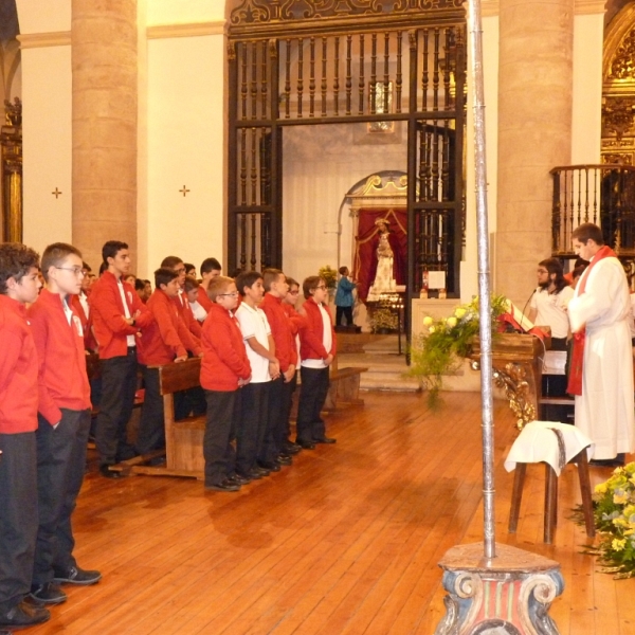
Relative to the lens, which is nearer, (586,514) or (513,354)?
(586,514)

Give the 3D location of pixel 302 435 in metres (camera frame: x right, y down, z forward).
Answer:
(-0.14, 1.05, 8.58)

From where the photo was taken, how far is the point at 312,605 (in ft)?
14.6

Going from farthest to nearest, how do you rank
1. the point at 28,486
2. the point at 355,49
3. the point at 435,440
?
the point at 355,49 > the point at 435,440 > the point at 28,486

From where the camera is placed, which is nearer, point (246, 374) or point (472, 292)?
point (246, 374)

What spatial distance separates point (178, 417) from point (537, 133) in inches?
213

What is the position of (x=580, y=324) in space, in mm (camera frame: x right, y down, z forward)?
(1873, 49, 6883)

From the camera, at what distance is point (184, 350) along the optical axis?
7.74 meters

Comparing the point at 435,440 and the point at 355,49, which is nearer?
the point at 435,440

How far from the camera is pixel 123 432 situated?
777cm

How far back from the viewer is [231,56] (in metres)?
13.6

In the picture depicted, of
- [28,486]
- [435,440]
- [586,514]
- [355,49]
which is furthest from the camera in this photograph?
[355,49]

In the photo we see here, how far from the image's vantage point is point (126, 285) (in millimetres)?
7809

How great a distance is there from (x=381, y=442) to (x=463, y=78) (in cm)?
609

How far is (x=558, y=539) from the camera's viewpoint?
17.7ft

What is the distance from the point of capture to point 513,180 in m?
11.2

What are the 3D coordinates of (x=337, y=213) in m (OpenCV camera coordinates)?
(0.38, -2.03, 18.83)

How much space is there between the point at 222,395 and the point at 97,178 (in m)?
6.68

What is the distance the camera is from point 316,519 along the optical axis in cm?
605

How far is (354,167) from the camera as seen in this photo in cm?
1872

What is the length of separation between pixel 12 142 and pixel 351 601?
1325 centimetres

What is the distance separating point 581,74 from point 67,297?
8938mm

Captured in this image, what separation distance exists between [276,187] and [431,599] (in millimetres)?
9750
